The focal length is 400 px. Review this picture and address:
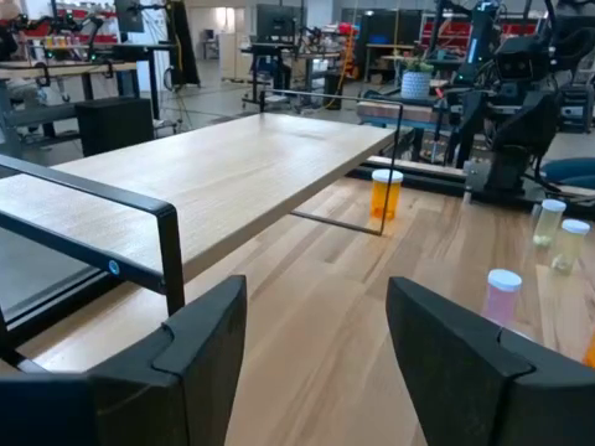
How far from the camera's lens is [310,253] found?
50.5cm

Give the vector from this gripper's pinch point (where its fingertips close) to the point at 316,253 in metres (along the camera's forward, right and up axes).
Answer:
(0.396, 0.016, -0.018)

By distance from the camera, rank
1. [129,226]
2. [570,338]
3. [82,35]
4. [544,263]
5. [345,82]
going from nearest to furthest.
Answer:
[129,226], [570,338], [544,263], [82,35], [345,82]

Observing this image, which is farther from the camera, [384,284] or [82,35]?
[82,35]

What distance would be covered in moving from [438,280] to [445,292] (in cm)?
2.5

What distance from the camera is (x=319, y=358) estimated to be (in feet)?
1.114

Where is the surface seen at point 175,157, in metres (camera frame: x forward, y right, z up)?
(0.356, -0.109, 0.058)

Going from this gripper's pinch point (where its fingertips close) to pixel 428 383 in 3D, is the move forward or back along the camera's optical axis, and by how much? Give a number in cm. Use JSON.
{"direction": "back", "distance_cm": 2.5}

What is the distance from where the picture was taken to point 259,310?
39.4 centimetres

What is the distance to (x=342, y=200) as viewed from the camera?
0.678 metres

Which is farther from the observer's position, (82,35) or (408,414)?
(82,35)

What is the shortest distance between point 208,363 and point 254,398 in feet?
0.840

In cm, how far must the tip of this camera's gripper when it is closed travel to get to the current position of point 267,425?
21.0

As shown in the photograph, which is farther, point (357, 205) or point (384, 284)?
point (357, 205)

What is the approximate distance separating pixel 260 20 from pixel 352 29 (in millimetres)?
947

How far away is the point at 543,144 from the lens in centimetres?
62.6

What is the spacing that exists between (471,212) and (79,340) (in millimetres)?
573

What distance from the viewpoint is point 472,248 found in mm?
534

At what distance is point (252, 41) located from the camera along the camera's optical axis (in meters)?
4.111

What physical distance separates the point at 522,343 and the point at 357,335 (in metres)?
0.310

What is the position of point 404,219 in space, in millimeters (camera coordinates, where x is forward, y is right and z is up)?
(612, 162, 5)

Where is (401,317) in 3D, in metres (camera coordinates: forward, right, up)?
(0.097, 0.025, -0.023)

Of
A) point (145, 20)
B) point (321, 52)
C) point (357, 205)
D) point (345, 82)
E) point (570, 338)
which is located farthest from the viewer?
point (345, 82)

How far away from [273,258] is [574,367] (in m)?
0.432

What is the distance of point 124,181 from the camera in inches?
11.67

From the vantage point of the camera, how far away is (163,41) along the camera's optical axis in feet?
11.553

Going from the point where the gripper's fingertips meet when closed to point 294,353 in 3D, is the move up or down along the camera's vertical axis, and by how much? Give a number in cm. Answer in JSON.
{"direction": "down", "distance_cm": 9.2}
